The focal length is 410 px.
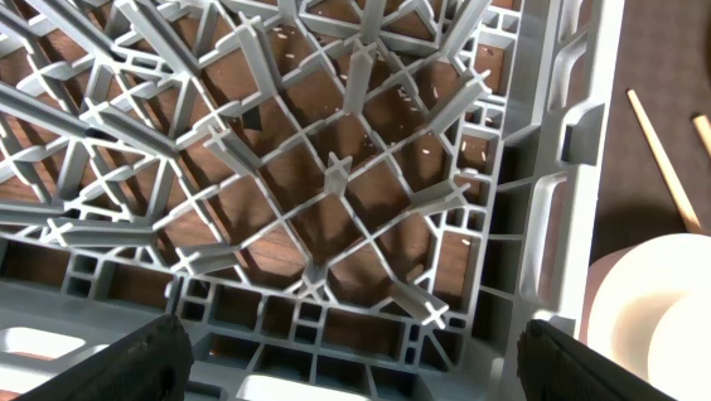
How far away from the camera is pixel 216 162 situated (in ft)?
0.851

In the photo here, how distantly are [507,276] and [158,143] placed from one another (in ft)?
0.682

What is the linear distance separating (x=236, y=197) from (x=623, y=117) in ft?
0.874

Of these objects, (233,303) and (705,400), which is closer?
(705,400)

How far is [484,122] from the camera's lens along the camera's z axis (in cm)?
26.4

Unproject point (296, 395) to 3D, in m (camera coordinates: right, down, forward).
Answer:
(-0.026, 0.088, 0.185)

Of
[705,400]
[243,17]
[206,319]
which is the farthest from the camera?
[243,17]

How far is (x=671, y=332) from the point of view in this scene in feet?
0.622

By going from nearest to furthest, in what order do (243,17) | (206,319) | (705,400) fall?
(705,400) < (206,319) < (243,17)

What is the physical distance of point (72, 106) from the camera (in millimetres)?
252

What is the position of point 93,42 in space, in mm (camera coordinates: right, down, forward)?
(-151, -92, 232)

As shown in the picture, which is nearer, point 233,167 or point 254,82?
point 233,167

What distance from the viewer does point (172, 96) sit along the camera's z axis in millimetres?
260

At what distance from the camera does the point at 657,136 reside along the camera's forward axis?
28.0 centimetres

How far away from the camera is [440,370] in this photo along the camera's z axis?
0.250 m

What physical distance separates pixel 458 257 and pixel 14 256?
27.3 cm

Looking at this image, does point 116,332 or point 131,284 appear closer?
point 116,332

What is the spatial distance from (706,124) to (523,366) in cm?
29.1

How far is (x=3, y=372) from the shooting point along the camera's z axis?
0.492 feet

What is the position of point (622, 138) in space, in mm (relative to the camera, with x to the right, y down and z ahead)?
(183, -43, 279)

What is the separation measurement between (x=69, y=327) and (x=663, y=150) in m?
0.371

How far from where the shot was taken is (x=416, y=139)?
0.260 meters

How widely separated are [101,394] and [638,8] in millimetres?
373
